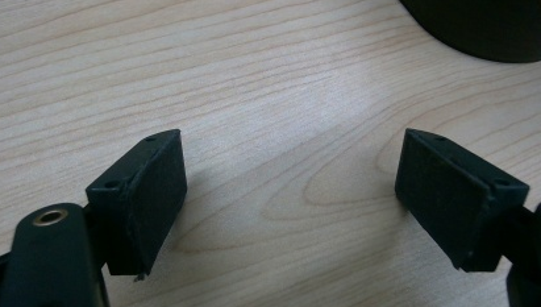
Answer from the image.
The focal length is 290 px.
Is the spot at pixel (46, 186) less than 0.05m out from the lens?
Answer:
no
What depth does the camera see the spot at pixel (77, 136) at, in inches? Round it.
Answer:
4in
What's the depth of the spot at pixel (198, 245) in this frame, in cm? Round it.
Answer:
9cm
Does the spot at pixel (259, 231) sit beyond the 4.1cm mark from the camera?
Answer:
yes
